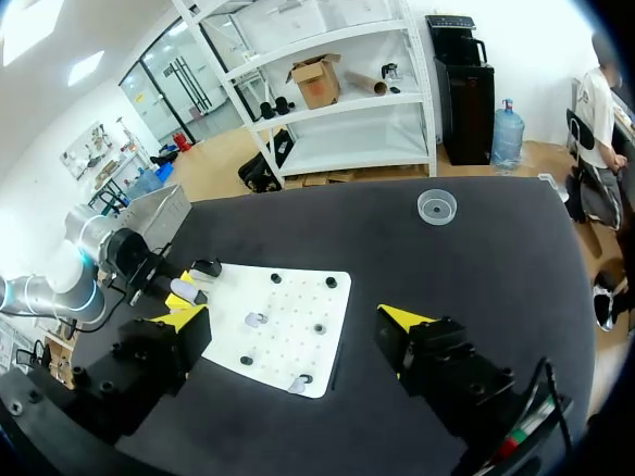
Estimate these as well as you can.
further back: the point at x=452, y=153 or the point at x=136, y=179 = point at x=136, y=179
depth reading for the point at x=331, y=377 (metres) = 0.22
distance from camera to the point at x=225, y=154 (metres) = 2.72
